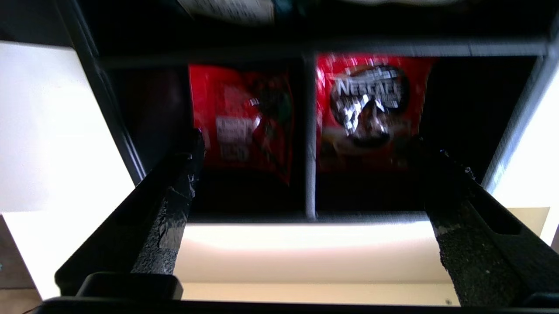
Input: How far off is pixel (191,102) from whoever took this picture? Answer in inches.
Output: Approximately 6.7 inches.
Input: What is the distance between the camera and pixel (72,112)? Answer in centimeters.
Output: Approximately 18.0 centimeters.
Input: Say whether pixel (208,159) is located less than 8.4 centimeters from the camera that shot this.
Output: No.
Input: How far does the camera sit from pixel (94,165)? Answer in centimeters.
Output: Approximately 19.1 centimeters.
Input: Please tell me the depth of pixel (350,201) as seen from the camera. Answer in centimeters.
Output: Approximately 15.1 centimeters.
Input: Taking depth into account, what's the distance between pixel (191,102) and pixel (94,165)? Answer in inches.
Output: Approximately 3.4 inches.
